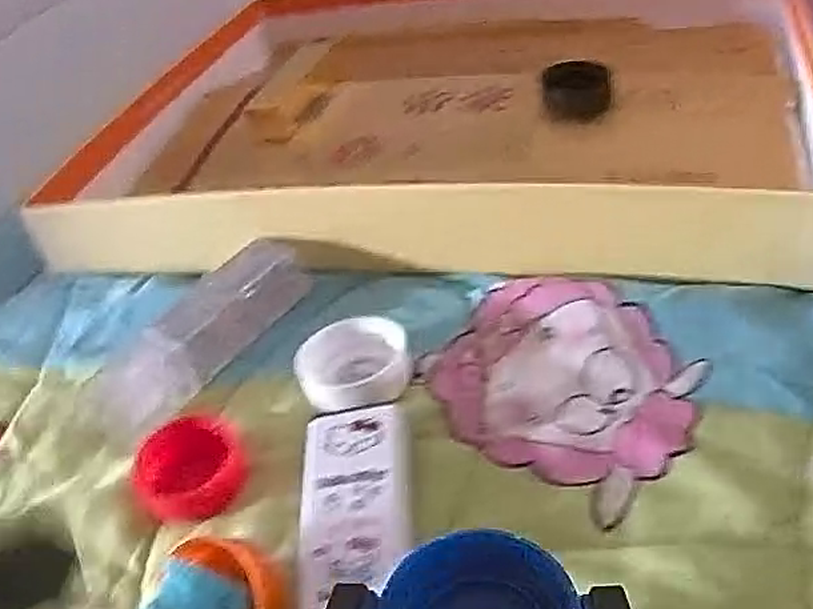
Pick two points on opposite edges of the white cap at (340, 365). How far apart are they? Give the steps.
Real size ≈ 3.2 cm
Edges: (294, 374), (408, 353)
Size in the image = √((408 − 294)² + (374 − 353)²) = 116 px
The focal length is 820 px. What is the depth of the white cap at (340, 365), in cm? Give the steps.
Depth = focal length × real size ÷ size in the image = 820 × 3.2 ÷ 116 = 22.6 cm
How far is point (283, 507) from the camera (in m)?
0.203
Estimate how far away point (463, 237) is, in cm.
25.0
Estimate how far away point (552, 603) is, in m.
0.118
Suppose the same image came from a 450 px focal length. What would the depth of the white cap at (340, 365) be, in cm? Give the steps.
Depth = focal length × real size ÷ size in the image = 450 × 3.2 ÷ 116 = 12.4 cm
